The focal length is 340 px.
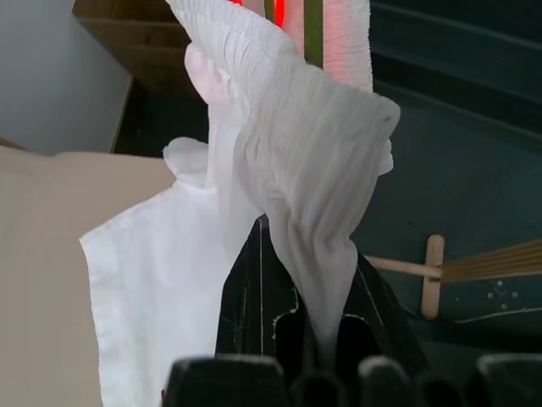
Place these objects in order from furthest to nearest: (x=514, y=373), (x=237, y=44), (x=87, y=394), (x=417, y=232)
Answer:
(x=417, y=232)
(x=87, y=394)
(x=237, y=44)
(x=514, y=373)

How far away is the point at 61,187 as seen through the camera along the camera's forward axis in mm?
366

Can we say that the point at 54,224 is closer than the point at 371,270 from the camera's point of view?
No

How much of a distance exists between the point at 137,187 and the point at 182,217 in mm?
66

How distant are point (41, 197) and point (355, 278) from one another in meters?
0.403

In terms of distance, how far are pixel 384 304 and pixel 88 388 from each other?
321 millimetres

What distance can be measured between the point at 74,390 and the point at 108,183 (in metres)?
0.196

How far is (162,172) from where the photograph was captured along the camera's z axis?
1.143ft

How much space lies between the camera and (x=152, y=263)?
31.5 cm

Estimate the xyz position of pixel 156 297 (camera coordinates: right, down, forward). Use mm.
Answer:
(-100, 87, 303)

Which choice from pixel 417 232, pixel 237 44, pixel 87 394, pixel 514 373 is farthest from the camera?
pixel 417 232

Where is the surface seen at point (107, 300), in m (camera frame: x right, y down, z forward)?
(-0.148, 0.092, 0.310)

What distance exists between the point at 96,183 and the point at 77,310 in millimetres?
130

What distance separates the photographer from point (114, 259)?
1.056ft

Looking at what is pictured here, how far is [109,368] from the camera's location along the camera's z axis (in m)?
0.289

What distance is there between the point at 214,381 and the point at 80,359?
320 millimetres

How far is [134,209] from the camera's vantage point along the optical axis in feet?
1.102

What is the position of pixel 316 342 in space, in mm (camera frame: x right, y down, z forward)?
(9, 26, 61)

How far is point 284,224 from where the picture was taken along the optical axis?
69mm

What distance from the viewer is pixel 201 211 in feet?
1.037

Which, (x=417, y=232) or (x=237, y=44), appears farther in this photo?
(x=417, y=232)

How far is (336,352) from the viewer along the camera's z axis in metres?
0.060

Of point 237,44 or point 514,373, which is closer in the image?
point 514,373
